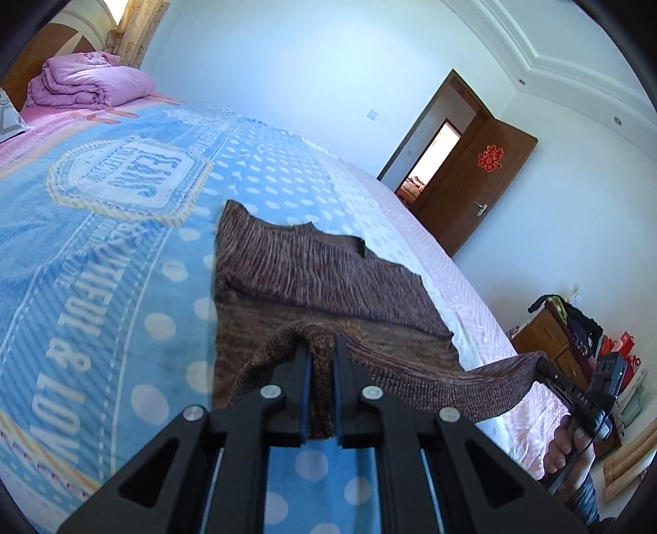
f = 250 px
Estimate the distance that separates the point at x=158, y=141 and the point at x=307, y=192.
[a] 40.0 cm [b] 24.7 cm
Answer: [a]
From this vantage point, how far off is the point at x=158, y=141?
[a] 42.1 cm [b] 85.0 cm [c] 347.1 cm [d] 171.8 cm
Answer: [a]
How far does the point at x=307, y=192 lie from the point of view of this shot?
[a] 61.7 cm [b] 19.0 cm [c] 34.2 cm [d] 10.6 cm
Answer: [a]
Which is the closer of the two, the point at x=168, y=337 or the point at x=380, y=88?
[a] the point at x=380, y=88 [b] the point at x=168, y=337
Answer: [b]
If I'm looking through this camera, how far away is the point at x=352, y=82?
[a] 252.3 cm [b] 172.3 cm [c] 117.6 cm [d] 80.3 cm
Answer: [b]
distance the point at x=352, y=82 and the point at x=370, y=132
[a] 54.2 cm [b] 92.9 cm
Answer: [a]
